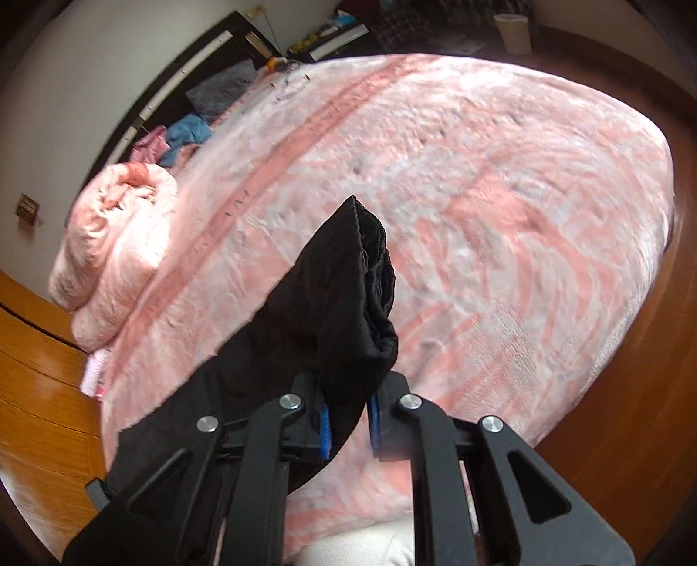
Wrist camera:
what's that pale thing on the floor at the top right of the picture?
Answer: it looks like a small white bin.
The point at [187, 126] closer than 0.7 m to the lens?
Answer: No
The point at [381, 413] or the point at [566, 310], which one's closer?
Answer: point at [381, 413]
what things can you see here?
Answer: bed, black cloth, bunched-up quilt, pillow, small bin, gripper
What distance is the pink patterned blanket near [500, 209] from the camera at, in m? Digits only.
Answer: 0.215
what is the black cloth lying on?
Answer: the bed
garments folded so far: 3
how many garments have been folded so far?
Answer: 3 garments
